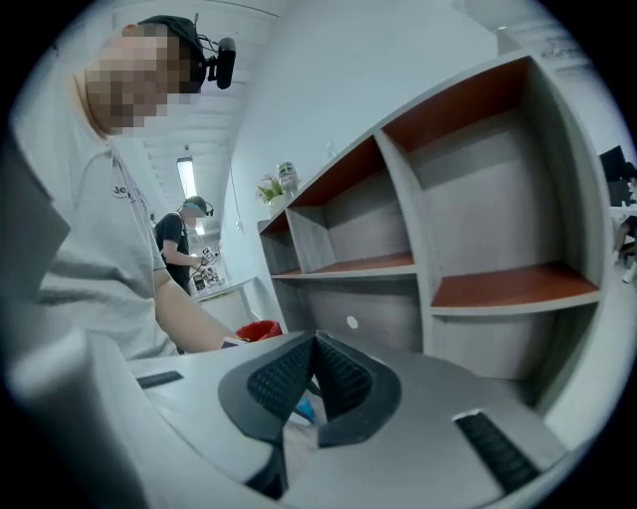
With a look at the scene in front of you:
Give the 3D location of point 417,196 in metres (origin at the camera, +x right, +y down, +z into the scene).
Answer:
(0.164, -0.096, 0.218)

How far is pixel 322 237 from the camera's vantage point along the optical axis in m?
0.485

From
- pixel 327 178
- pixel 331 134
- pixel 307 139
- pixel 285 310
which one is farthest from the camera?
pixel 285 310

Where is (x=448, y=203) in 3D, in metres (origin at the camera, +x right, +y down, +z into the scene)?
(0.241, -0.095, 0.224)

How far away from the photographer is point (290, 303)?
0.708m

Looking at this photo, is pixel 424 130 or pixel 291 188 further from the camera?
pixel 291 188

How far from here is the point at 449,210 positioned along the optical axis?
0.226 meters

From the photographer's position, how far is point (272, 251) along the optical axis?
2.277 feet

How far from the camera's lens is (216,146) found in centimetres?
152.0

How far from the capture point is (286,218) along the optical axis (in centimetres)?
52.5

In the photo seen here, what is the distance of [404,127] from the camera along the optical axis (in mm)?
171

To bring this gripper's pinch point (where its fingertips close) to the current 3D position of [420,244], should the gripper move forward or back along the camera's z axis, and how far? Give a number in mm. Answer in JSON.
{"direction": "forward", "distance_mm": 79}

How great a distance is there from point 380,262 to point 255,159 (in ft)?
3.514

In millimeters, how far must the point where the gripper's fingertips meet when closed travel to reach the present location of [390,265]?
180

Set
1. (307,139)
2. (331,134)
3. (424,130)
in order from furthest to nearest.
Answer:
(307,139) → (331,134) → (424,130)

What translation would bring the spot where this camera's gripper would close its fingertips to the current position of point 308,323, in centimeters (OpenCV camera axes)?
(-5.3, 31.2, 63.6)

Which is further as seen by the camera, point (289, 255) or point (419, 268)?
point (289, 255)

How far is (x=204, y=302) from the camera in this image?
0.814m

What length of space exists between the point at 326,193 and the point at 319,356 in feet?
1.265

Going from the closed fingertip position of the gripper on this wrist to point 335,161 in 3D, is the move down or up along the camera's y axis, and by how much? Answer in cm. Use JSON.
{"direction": "up", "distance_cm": 22.2}

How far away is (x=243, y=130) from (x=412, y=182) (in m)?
1.498

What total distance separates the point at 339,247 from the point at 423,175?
304 millimetres

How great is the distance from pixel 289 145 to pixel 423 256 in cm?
67.5

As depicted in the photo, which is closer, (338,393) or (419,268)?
(338,393)

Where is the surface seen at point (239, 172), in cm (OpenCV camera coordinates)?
(-78.1, -79.2, 126.2)

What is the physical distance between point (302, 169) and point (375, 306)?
1.817ft

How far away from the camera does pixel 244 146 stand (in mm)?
1046
